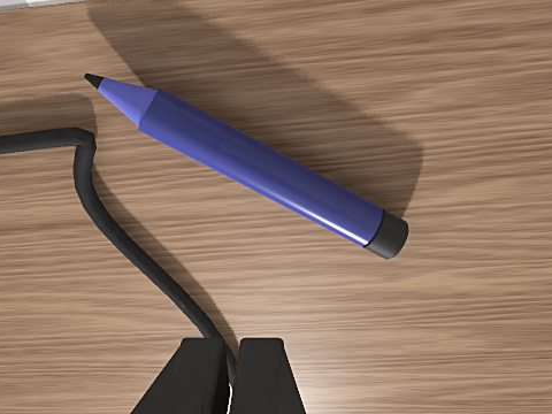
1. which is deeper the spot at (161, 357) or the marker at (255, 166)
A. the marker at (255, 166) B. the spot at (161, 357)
B. the spot at (161, 357)
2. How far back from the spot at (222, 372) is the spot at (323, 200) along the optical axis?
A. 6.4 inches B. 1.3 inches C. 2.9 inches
C. 2.9 inches
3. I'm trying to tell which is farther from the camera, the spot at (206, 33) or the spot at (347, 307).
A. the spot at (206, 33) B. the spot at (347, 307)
B. the spot at (347, 307)
